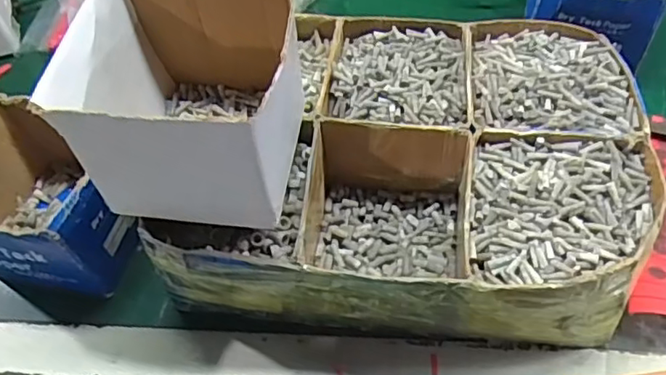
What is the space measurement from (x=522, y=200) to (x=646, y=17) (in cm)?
27.6

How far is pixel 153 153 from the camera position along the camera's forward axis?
0.362m

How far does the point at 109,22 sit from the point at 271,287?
222mm

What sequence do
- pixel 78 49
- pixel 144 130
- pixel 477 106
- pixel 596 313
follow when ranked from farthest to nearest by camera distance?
1. pixel 477 106
2. pixel 596 313
3. pixel 78 49
4. pixel 144 130

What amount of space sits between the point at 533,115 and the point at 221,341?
0.322 meters

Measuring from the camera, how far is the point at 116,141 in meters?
0.357

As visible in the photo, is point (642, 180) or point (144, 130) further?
point (642, 180)

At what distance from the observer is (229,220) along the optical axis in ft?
1.387

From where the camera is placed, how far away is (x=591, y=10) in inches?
22.49

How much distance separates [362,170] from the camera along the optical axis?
1.732 ft

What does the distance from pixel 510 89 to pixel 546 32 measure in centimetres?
8.7

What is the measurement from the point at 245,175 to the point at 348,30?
0.249 m

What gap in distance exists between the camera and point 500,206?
42.7 centimetres

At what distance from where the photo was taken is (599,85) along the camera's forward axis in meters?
0.481

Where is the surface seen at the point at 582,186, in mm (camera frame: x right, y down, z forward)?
(188, -1, 433)

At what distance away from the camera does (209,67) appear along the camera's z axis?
47.5cm

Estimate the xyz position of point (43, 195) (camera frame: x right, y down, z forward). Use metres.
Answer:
(-0.292, 0.008, 0.598)

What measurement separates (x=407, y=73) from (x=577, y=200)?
0.185 m

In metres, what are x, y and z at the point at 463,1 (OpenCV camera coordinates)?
(0.168, -0.240, 0.740)

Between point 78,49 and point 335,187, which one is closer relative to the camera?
point 78,49

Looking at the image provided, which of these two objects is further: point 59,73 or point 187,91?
point 187,91

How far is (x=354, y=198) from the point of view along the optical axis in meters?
0.535

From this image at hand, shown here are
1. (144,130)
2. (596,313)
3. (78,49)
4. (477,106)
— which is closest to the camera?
(144,130)
